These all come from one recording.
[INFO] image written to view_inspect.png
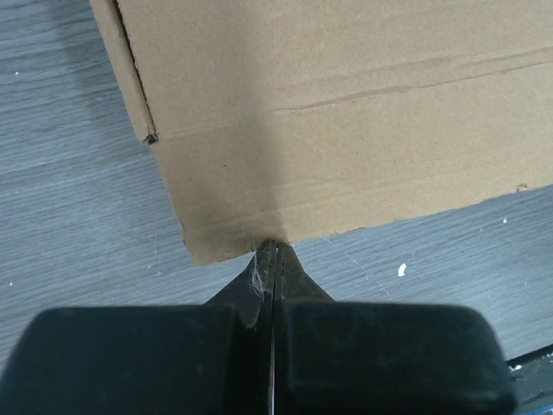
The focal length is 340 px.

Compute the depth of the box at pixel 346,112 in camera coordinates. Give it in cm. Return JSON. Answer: {"value_cm": 12.9}
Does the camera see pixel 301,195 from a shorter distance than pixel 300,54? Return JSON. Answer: {"value": false}
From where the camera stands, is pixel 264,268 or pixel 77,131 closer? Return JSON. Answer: {"value": "pixel 264,268"}
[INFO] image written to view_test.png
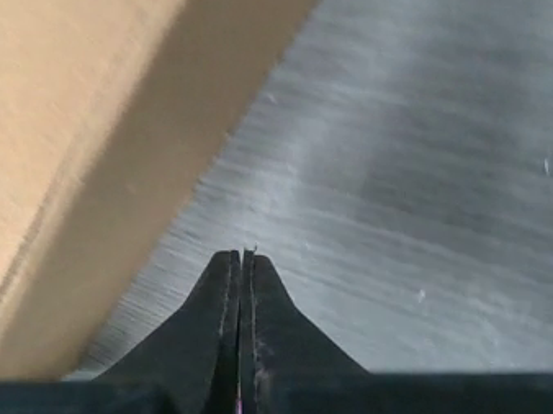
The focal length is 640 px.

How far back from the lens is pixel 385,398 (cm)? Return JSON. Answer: {"value_cm": 3.4}
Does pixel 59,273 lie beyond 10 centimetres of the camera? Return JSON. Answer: {"value": true}
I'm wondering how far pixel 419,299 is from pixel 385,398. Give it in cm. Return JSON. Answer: {"value_cm": 14.3}
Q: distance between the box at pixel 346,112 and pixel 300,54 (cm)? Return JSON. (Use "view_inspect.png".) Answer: {"value_cm": 2.8}
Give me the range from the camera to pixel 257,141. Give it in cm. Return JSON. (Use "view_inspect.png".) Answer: {"value_cm": 12.9}
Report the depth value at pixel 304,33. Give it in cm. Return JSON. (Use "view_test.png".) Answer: {"value_cm": 16.4}
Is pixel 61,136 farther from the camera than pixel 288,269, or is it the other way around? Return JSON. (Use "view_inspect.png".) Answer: {"value": "pixel 61,136"}
